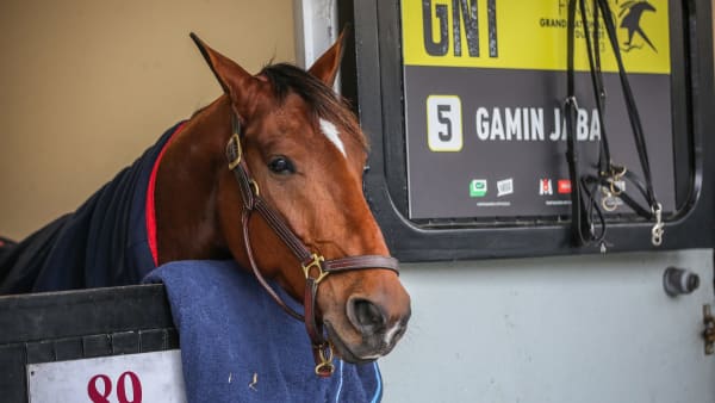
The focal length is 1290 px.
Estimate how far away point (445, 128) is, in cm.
296.0
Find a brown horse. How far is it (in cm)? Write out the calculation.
Pixel: (293, 191)
Endpoints: (193, 36), (379, 355)
Size in pixels = √((379 - 193)² + (355 - 36)²) = 369 px
True size ≈ 73.0 cm
Distance from the camera = focal length · true size / size in pixels = 1290 · 73.0 / 369 = 255.2 cm
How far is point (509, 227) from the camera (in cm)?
301.5
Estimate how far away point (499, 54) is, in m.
3.037
